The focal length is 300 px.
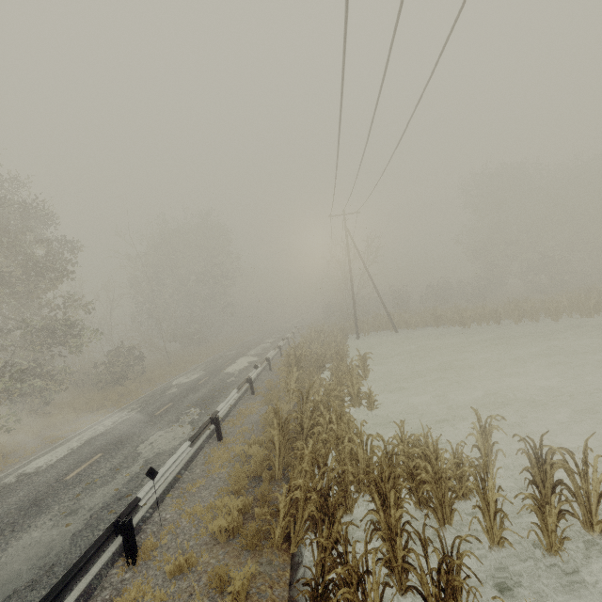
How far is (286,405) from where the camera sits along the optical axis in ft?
38.6

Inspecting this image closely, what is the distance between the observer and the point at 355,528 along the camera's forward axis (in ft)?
21.4

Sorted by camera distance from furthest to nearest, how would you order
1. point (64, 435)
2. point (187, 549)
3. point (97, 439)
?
point (64, 435) → point (97, 439) → point (187, 549)

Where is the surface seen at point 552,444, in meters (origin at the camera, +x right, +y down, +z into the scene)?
(6.99, 3.98, 8.36)

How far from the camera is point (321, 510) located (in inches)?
229

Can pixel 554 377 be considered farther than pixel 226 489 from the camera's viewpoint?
Yes

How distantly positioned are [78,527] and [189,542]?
297 cm

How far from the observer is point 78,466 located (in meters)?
10.2

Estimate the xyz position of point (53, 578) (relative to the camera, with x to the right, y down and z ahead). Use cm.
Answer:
(-468, 523, 568)

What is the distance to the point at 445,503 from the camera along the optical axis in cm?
585

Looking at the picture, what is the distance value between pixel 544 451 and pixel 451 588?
6356 mm

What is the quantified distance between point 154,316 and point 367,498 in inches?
1331

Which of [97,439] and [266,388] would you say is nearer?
[97,439]

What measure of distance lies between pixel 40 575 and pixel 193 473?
144 inches

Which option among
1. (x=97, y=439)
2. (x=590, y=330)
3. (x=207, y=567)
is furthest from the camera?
(x=590, y=330)

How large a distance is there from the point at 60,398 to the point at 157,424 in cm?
1475

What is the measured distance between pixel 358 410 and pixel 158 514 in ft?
25.7

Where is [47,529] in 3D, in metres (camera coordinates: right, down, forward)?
(-5.98, 5.38, 7.10)

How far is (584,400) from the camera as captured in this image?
34.5 ft

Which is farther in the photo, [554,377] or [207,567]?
[554,377]

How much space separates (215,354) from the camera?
3441 centimetres
